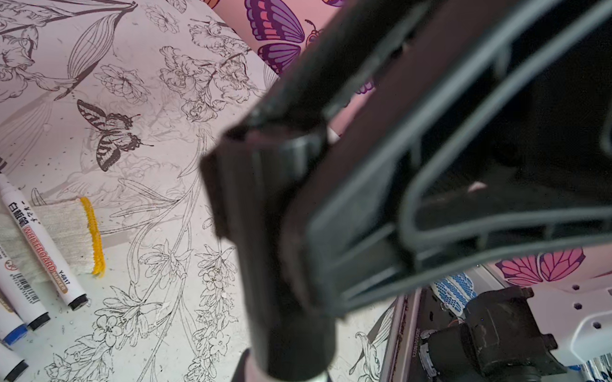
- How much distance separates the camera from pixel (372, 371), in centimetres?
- About 38.0 centimeters.
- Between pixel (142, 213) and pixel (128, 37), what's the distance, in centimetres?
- Close to 26.6 centimeters.
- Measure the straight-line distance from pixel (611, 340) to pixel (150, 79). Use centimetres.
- ~56.3 centimeters
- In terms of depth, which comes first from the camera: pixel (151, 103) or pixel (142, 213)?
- Pixel (142, 213), by the look of it.
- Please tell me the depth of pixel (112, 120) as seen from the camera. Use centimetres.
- Somewhere near 34.2 centimeters.
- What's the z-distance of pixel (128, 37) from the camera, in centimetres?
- Approximately 42.4 centimeters.
